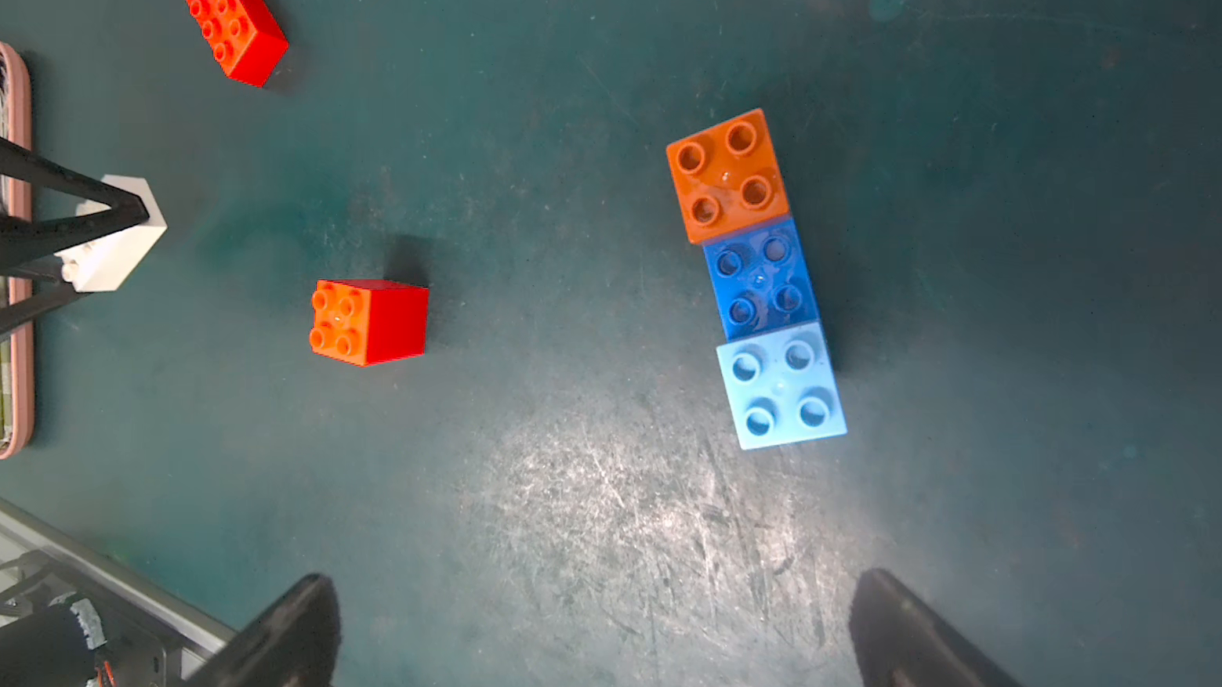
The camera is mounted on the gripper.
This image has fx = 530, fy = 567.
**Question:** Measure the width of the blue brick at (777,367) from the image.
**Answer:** 31 millimetres

